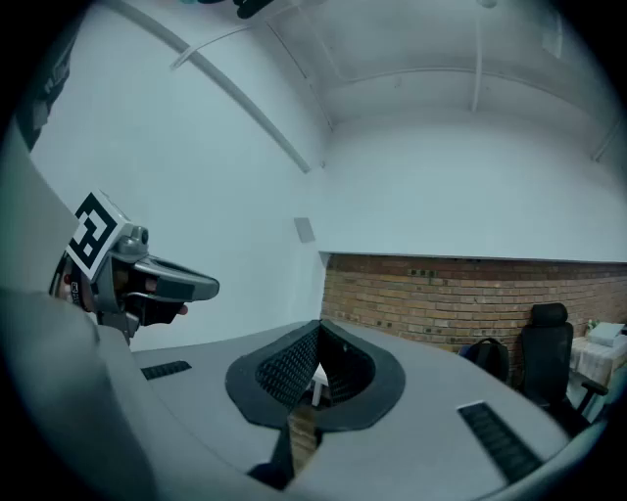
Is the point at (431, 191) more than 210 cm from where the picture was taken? No
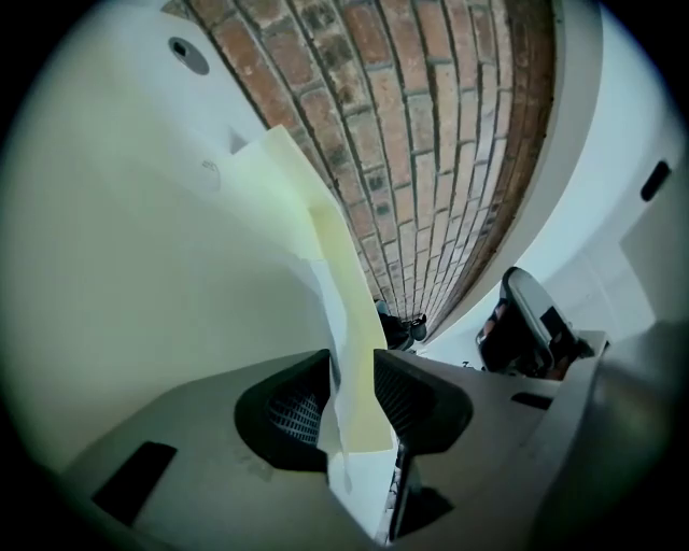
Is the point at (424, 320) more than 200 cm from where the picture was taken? No
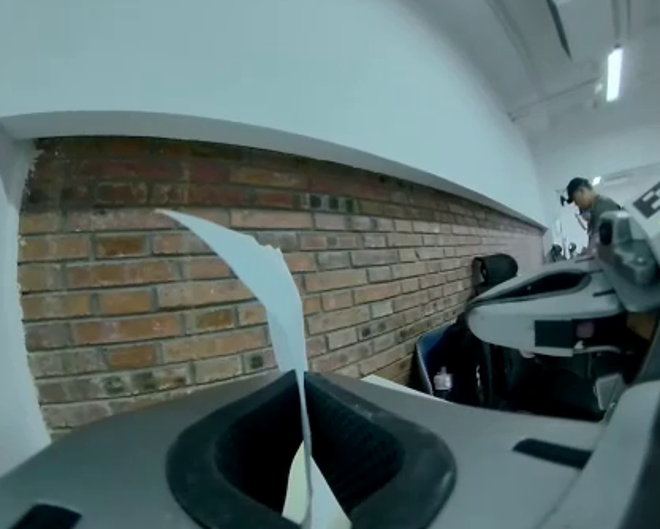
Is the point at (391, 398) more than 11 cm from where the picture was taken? No
